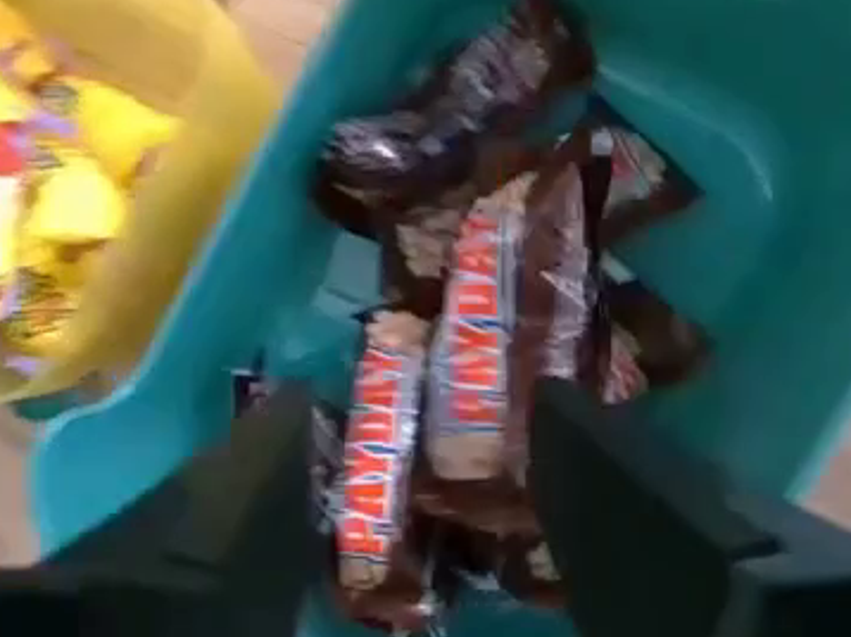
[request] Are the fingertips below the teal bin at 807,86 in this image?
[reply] yes
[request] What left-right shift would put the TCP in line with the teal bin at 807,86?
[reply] right by 3.8 inches
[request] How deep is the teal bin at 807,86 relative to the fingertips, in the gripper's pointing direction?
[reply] around 3.7 inches
